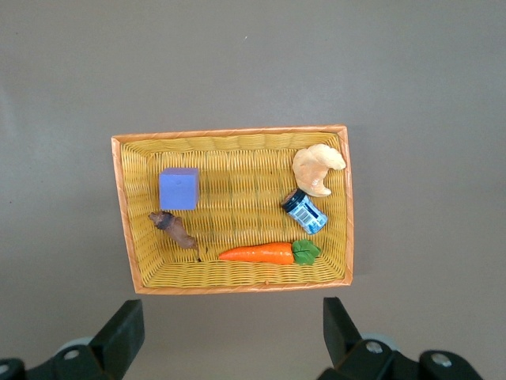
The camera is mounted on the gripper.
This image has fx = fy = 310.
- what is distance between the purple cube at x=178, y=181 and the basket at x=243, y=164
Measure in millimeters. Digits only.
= 126
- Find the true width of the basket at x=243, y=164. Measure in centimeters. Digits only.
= 28.0
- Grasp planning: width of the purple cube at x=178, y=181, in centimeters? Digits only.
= 6.6
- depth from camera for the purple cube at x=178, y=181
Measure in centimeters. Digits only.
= 51.2
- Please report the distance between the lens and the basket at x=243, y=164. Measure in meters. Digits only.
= 0.570
